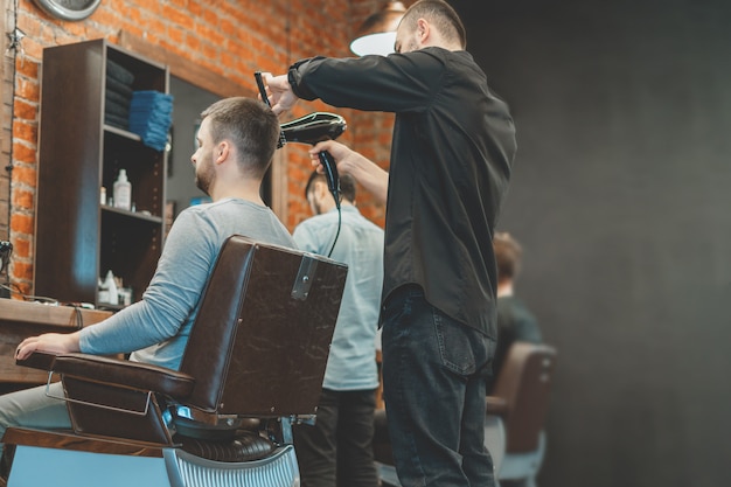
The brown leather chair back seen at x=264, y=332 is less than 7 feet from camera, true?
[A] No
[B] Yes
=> A
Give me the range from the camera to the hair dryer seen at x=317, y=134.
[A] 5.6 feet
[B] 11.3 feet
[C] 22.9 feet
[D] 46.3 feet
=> B
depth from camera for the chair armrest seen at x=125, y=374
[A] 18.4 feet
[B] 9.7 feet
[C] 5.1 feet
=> B
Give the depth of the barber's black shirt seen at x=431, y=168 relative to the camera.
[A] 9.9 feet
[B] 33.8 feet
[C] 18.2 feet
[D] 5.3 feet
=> A
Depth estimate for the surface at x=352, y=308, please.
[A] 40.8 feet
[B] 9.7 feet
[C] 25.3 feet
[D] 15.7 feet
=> D
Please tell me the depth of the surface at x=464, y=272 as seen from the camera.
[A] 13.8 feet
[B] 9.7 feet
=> B
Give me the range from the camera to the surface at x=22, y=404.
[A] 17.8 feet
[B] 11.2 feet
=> B
